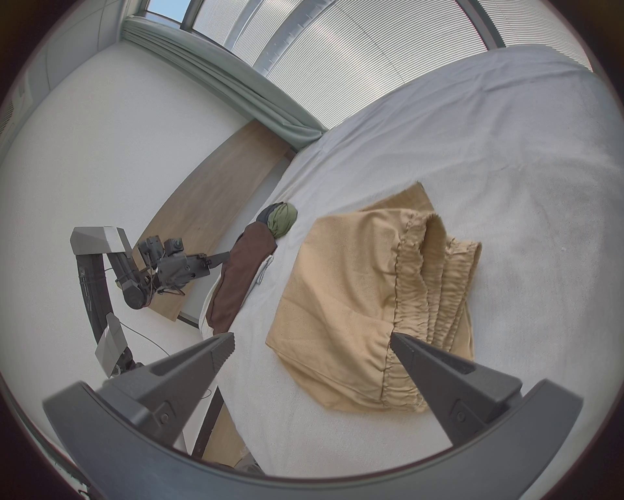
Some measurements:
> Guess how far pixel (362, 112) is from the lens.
74.7 cm
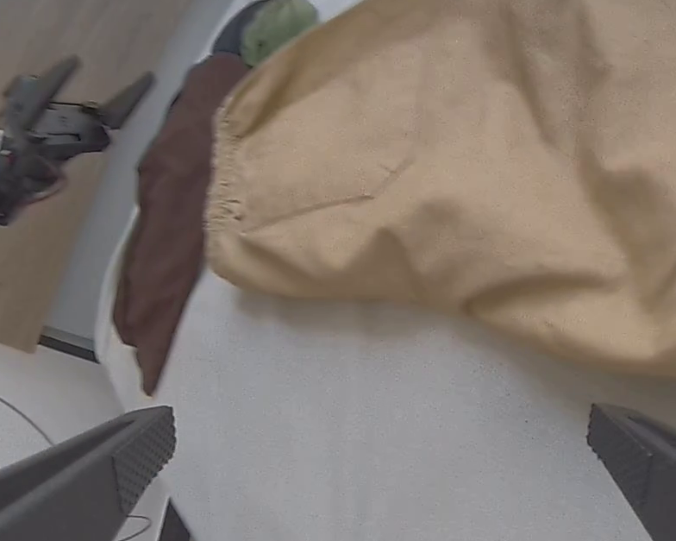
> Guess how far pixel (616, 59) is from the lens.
15.1 cm
